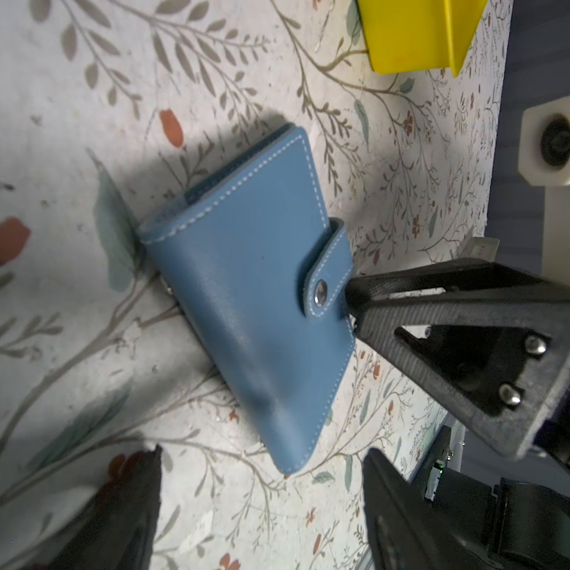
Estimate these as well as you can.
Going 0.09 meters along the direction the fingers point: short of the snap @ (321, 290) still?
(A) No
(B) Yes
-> (A)
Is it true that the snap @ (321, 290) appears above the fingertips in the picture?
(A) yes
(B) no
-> (A)
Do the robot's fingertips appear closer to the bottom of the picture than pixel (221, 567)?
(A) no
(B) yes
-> (A)
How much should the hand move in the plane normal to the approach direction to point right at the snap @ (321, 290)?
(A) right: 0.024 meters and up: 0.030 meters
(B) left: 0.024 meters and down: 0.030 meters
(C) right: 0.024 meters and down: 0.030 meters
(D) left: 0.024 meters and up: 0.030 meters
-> (A)
